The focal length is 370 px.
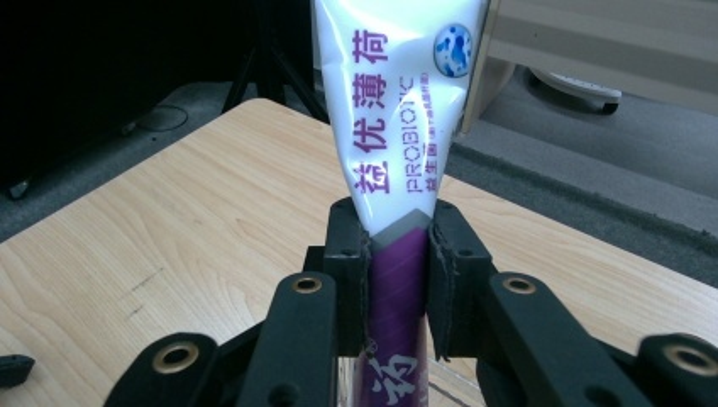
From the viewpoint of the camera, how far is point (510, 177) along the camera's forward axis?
129.7 cm

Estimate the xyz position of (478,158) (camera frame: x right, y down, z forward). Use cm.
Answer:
(44.5, -16.5, 136.4)

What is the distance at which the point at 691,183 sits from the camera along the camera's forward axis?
48.79 inches

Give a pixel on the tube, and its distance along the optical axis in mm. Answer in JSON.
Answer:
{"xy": [398, 109], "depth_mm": 82}

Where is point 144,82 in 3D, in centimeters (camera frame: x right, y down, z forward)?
(-75.9, -42.9, 130.0)

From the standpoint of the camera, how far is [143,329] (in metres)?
0.289

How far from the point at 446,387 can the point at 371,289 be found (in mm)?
210

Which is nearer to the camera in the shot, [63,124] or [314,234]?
[314,234]

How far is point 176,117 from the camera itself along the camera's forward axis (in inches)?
58.18

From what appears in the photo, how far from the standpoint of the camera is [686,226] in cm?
112.7

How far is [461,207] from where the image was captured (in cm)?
38.0

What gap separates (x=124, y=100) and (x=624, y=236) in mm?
1695

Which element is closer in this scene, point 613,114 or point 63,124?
point 63,124

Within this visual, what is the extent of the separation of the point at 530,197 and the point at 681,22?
22.85 inches

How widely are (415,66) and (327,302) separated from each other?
0.173ft

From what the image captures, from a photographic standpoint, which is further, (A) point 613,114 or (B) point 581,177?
(A) point 613,114

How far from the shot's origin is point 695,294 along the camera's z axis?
12.27 inches

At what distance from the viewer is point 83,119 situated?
1.194 m
